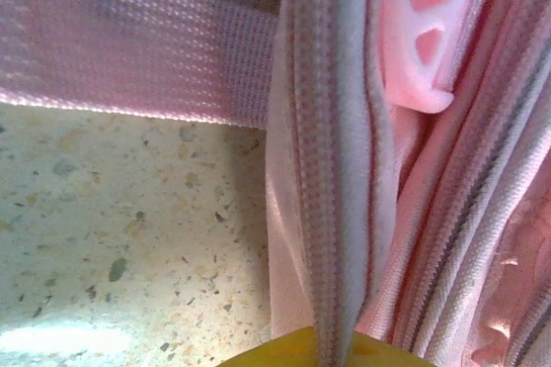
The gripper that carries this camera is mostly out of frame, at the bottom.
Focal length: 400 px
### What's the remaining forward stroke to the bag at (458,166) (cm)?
2.8 centimetres

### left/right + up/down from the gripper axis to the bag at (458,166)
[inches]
right 1.3 inches, up 1.4 inches

